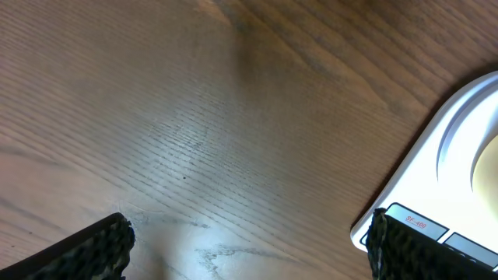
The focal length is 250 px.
How far off is the scale near [428, 197] from whoever took this picture? No need to be exact. Answer in a sentence. The range from the camera to the scale near [428, 197] is 23 centimetres.
lateral offset of the scale near [428, 197] from the gripper fingers? No need to be exact. Answer in a sentence. The side offset from the fingertips to the scale near [428, 197] works out to 16 centimetres right.
